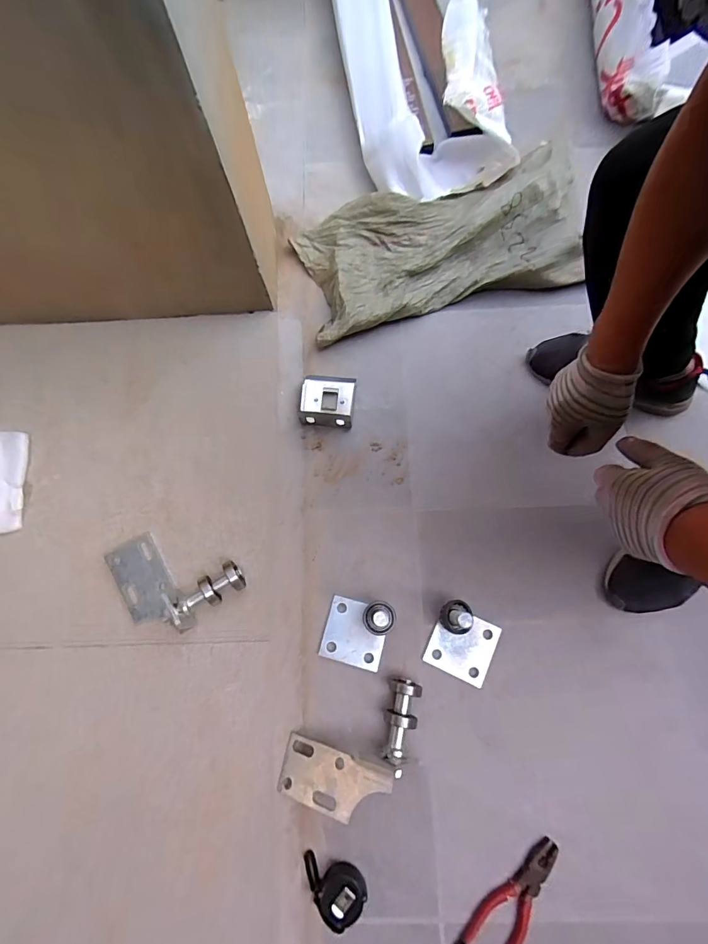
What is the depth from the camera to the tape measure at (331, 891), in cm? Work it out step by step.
Opposite edges: (311, 850), (335, 933)
Real size parallel to the image plane ≈ 12.3 cm
Size in the image = √((335 − 311)² + (933 − 850)²) = 86 px
Focal length ≈ 450 px
Depth = focal length × real size ÷ size in the image = 450 × 12.3 ÷ 86 = 64.4 cm
